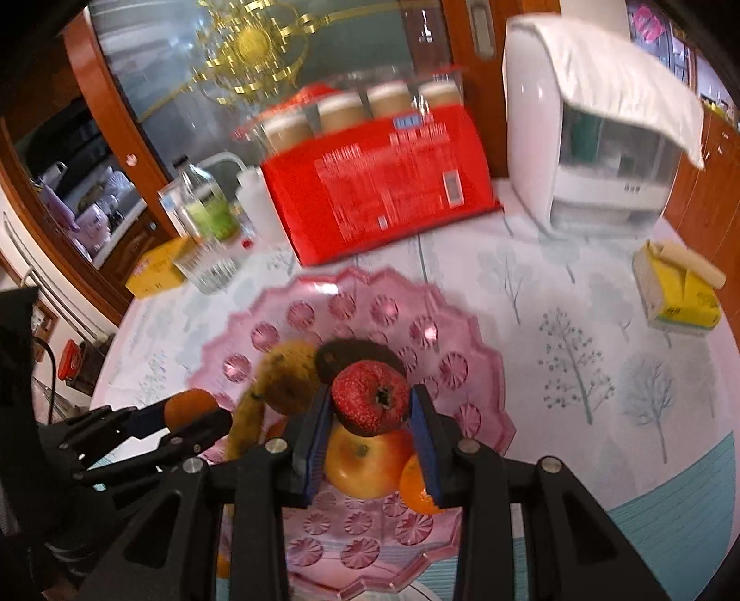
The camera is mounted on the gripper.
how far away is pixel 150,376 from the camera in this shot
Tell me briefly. Around 33.7 cm.
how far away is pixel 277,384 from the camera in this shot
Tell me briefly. Around 20.9 cm.
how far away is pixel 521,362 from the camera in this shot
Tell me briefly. Around 24.0 cm.
